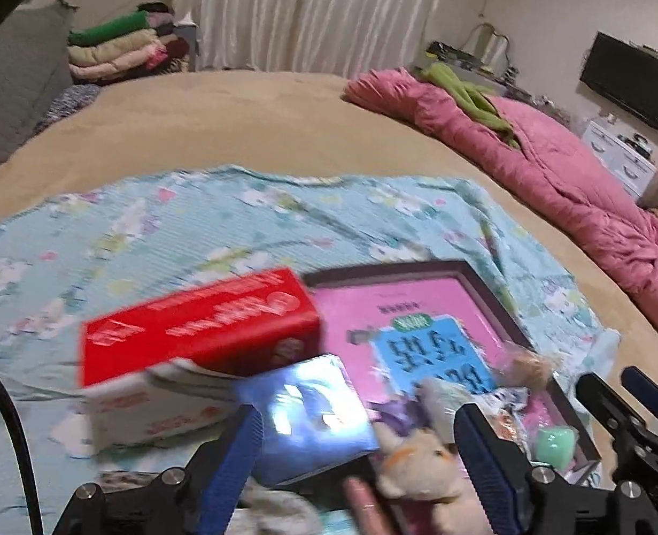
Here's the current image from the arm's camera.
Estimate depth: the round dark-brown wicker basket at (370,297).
I can't find the round dark-brown wicker basket in this picture.

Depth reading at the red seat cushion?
This image doesn't seem to have a red seat cushion in it.

